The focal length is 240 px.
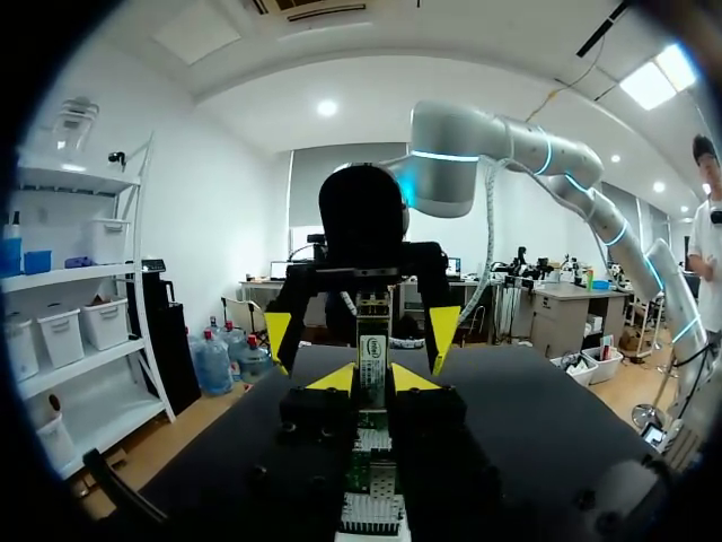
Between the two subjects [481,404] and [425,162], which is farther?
[481,404]

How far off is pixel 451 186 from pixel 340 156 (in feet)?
10.292

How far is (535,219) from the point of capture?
2.606m

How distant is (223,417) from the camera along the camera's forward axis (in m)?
0.286

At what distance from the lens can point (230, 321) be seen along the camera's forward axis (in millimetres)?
1802

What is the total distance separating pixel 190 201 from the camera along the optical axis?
161.9 cm

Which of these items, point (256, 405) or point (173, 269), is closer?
point (256, 405)

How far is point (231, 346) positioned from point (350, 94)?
243.7cm

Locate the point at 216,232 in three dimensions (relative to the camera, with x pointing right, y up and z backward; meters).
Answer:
(-1.615, 0.456, -2.044)

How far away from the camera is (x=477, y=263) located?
2.797 m

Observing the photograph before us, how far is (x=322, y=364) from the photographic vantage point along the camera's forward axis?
54.0 cm

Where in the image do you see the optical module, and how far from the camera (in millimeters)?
(371, 353), 100 millimeters

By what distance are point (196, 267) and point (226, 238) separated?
0.540 metres

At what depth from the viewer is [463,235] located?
283.5cm

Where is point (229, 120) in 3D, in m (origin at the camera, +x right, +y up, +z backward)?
(-1.559, 1.704, -1.827)

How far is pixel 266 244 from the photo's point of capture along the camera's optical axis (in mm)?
3059

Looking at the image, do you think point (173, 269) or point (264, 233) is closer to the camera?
point (173, 269)

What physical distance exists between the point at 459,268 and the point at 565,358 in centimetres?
157.4
